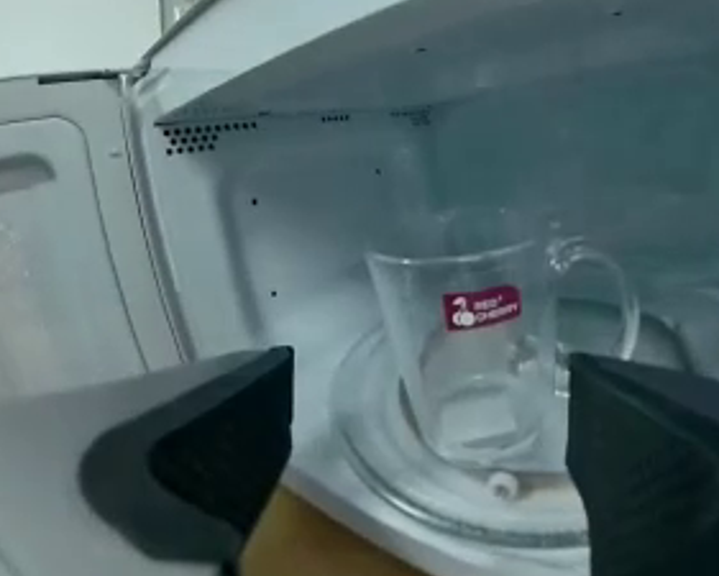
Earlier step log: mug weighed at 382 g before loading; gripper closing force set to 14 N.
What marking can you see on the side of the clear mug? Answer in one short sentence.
It has a dark red label with a white cherry logo and the words "Red Cherry".
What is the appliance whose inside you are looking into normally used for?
Heating food and drinks
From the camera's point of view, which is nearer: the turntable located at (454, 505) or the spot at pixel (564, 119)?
The turntable located at (454, 505) is closest.
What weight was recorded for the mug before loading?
382 g
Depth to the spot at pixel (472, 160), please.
Estimated at 13.4 inches.
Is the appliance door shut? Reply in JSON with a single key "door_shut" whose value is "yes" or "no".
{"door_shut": "no"}
